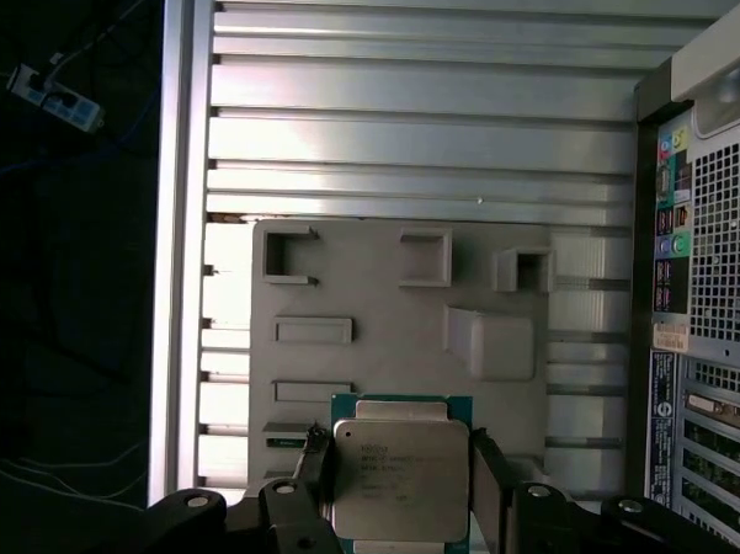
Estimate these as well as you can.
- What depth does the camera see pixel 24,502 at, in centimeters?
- 120.7 centimeters
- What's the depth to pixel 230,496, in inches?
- 14.1 inches
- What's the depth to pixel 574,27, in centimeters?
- 36.5 centimeters
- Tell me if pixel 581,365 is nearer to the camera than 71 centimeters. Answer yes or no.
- yes
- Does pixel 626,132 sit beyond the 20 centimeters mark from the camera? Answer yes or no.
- yes
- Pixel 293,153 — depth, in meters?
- 0.367 meters
